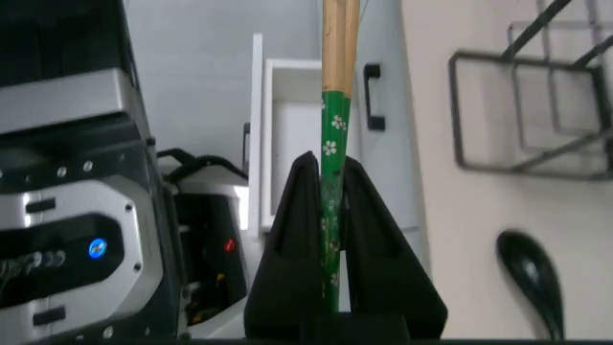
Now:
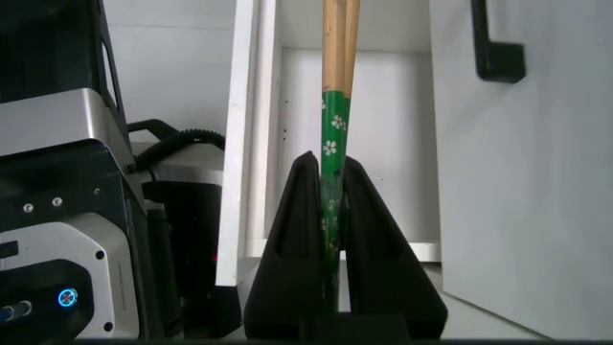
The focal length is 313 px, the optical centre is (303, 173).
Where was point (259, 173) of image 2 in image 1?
[265, 180]
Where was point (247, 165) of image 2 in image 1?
[259, 174]
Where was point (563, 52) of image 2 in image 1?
[393, 121]
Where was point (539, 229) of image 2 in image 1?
[391, 192]
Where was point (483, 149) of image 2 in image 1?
[378, 162]
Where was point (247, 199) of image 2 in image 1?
[259, 194]
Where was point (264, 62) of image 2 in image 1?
[266, 116]
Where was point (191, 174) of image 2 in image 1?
[205, 188]
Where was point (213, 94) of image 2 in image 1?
[214, 128]
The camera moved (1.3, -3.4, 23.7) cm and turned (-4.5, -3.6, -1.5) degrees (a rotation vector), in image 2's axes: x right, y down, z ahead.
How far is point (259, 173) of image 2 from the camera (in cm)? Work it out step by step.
Match in image 1: (265, 180)
Lens distortion: small
Without the rotation = (265, 180) rotated by (4.5, 3.6, 1.5) degrees = (285, 155)
Disparity in x = 285 − 259 = 26 px
Pixels from centre = 285 − 303 = -18 px
Depth = (focal length × move right − pixels from centre × move ahead) ÷ disparity = (313 × 1.3 − (-18) × 23.7) ÷ 26 = (406.9 − (-426.6)) ÷ 26 = 833.5 ÷ 26 = 32.1 cm
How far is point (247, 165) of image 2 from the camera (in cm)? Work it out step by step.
Match in image 1: (259, 174)
Lens distortion: small
Without the rotation = (259, 174) rotated by (4.5, 3.6, 1.5) degrees = (279, 149)
Disparity in x = 279 − 247 = 32 px
Pixels from centre = 279 − 303 = -24 px
Depth = (focal length × move right − pixels from centre × move ahead) ÷ disparity = (313 × 1.3 − (-24) × 23.7) ÷ 32 = (406.9 − (-568.8)) ÷ 32 = 975.7 ÷ 32 = 30.5 cm
